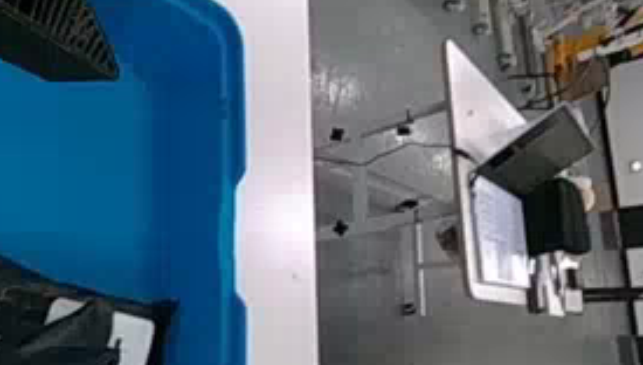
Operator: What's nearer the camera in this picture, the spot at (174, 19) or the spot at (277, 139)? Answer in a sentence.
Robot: Weighing the spot at (174, 19) against the spot at (277, 139) for camera distance, the nearer is the spot at (174, 19).
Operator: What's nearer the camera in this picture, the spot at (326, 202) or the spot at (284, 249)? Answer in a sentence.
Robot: Weighing the spot at (326, 202) against the spot at (284, 249) for camera distance, the nearer is the spot at (284, 249).
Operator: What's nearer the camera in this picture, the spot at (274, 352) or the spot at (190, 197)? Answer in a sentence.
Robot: Weighing the spot at (274, 352) against the spot at (190, 197) for camera distance, the nearer is the spot at (190, 197).
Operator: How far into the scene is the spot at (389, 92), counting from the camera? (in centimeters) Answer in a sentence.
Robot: The estimated depth of the spot at (389, 92) from the camera is 258.6 cm.
